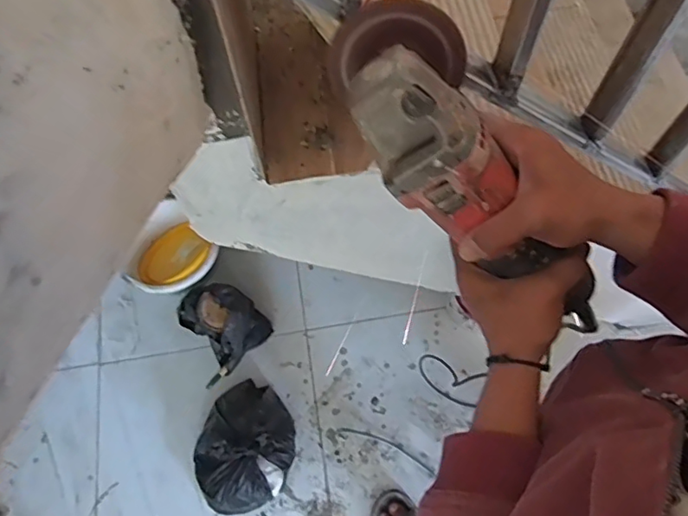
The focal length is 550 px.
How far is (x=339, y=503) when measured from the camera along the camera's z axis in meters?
1.19

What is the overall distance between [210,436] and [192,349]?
244 millimetres

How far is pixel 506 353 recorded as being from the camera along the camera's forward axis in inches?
15.07

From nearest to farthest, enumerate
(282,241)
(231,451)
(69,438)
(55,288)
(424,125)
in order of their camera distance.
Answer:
(55,288), (424,125), (282,241), (231,451), (69,438)

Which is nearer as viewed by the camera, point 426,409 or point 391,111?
point 391,111

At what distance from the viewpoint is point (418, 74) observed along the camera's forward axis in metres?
0.32

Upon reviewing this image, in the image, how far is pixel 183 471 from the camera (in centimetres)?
121.5

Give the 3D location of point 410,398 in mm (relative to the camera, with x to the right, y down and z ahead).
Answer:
(155, 327, 1272)

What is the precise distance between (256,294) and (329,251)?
725mm

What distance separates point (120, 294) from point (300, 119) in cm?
103.6

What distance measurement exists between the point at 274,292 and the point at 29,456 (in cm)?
65.4

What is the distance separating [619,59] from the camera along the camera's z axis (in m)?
0.48

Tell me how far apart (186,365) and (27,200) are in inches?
49.47

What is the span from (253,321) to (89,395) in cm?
42.7

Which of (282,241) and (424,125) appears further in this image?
(282,241)

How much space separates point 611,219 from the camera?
0.34 meters

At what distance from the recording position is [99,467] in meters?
1.24

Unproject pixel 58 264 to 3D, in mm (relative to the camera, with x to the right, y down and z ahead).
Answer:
(-75, 2, 146)

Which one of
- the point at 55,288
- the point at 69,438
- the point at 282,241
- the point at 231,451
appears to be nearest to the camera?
the point at 55,288

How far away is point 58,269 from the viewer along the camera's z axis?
146 mm

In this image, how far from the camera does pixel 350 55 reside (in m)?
0.35

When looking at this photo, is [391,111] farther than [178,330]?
No

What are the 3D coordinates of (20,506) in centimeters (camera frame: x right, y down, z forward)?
(-70.6, 54.1, 121.4)
